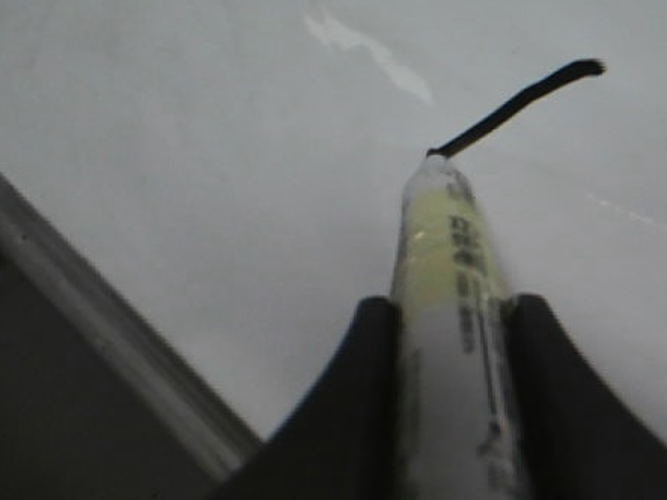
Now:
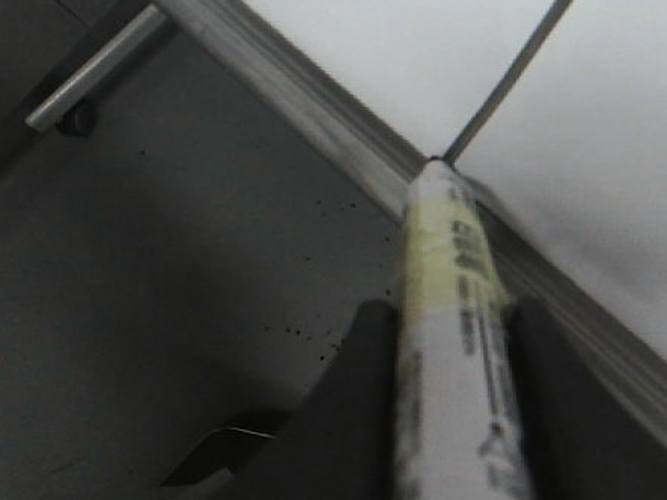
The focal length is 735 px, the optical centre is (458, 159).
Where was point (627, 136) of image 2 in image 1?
hidden
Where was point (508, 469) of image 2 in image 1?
moved
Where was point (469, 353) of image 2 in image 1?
moved
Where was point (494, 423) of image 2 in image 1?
moved
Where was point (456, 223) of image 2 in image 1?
moved
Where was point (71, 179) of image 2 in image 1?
out of view
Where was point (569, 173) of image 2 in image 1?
out of view
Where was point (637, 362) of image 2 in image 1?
out of view
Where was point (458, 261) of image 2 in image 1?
moved
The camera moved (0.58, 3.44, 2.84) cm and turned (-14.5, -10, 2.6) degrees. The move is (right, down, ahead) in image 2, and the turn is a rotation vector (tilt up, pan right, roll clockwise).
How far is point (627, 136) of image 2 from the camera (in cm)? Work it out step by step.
In image 1: hidden, so can't triangulate
Depth ≈ 15.4 cm
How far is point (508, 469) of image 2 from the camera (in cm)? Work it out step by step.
In image 1: it moved, so can't triangulate
Depth ≈ 7.6 cm
